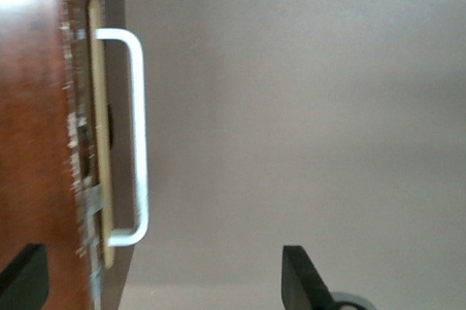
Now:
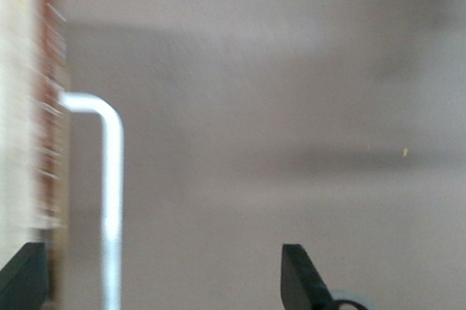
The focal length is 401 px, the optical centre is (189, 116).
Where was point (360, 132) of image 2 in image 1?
out of view
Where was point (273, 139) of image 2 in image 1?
[448, 60]
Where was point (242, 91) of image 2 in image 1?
[423, 17]
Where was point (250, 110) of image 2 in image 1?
[428, 34]
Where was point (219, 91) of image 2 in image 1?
[400, 17]
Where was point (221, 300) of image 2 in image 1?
[389, 194]
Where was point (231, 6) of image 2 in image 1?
out of view
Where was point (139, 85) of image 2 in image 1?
[331, 15]
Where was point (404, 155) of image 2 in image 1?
out of view
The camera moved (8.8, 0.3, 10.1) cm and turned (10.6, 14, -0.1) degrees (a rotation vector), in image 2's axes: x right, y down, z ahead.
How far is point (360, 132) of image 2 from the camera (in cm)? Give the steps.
Match in image 1: out of view, so can't triangulate
Depth by eye ≈ 42.1 cm
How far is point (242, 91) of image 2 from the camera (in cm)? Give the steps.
Match in image 1: (423, 17)
Lens distortion: small
Without the rotation = (423, 17) rotated by (-10.6, -14, 0.1) degrees = (302, 100)
Disparity in x = 302 − 242 = 60 px
Pixels from centre = 302 − 189 = 113 px
Depth = (focal length × move right − pixels from centre × move ahead) / disparity = (401 × 8.8 − 113 × 10.1) / 60 = (3528.8 − 1141.3) / 60 = 2387.5 / 60 = 39.8 cm
